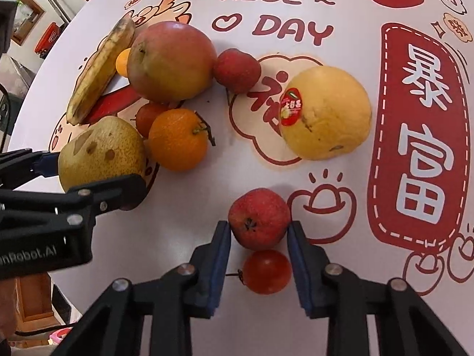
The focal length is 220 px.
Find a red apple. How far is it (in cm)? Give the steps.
Pixel: (258, 218)
Edge pixels: (234, 236), (285, 203)
Size in pixels = sqrt((285 - 234)^2 + (236 - 203)^2) = 61 px
Physical size ≈ 3.2 cm
Distance from the camera = focal length * physical size / size in pixels = 220 * 3.2 / 61 = 11.5 cm
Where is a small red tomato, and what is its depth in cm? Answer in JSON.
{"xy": [266, 271], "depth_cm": 11.1}
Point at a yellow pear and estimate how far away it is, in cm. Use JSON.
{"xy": [325, 106], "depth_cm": 9.9}
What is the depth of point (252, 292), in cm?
13.1
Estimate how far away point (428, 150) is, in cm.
13.1
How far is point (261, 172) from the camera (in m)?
0.147
